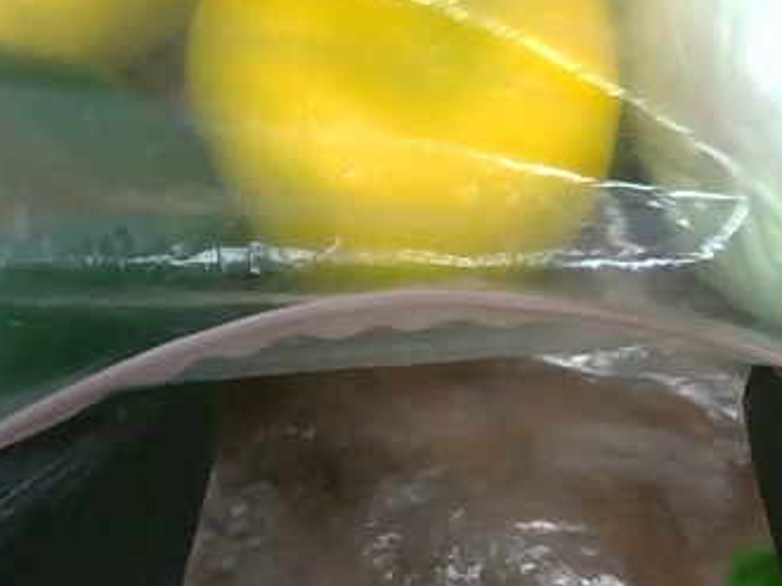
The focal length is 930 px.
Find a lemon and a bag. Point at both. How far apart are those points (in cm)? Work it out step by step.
Lemon: pixel (407, 105), depth ≈ 15.1 cm
Bag: pixel (192, 34), depth ≈ 15.6 cm
Gap across the image ≈ 3.9 cm
Depth gap = 15.6 − 15.1 = 0.5 cm
Distance = √(gap across the image² + depth gap²) = √(3.9² + 0.5²) = 3.9 cm
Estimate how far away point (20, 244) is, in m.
0.142
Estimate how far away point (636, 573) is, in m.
0.170
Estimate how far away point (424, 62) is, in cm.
15.3
